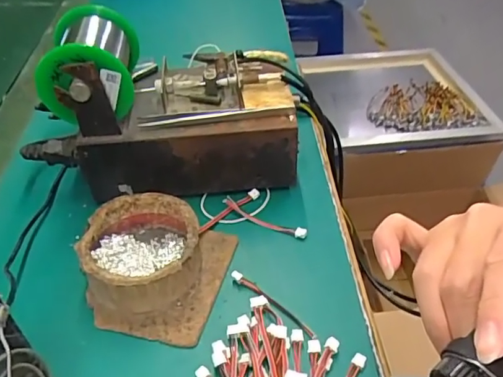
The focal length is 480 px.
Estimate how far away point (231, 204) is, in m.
0.39
